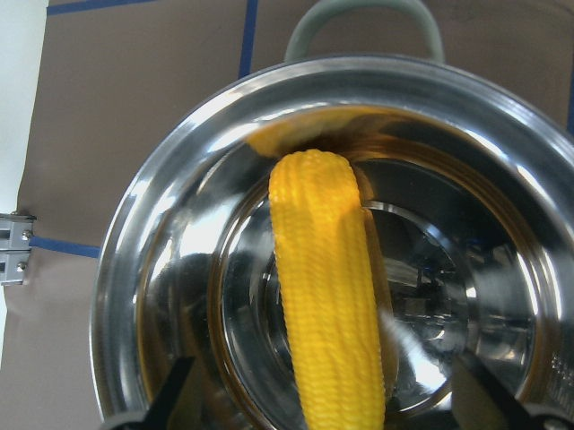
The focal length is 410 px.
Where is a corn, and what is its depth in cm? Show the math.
Location: (321, 250)
Edges: (282, 298), (372, 286)
Span in the image = √((372 - 282)² + (298 - 286)²) = 91 px
Actual span ≈ 4.8 cm
Distance from the camera = focal length × actual span / span in the image = 410 × 4.8 / 91 = 21.6 cm
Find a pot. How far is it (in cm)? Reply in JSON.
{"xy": [465, 170], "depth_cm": 20.0}
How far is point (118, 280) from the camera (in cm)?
21.4
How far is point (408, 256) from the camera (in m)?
0.252
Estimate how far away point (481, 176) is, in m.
0.193
